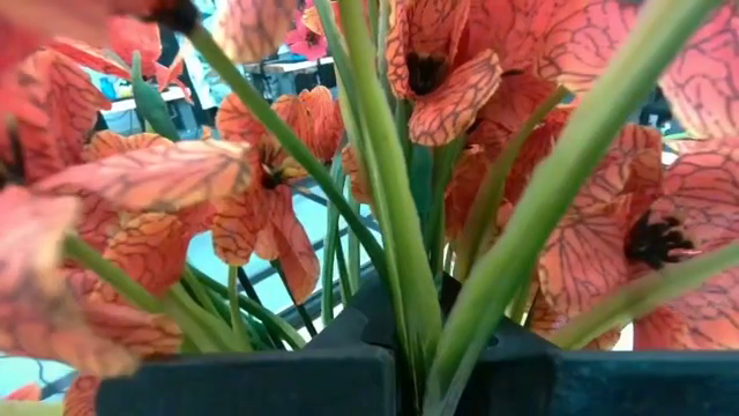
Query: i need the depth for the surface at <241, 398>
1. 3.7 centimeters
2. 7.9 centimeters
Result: 1
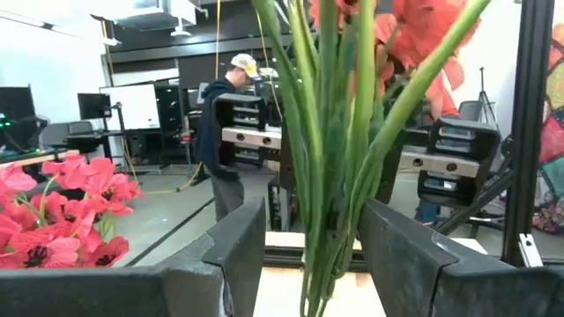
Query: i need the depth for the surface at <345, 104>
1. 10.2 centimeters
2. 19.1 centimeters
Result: 1
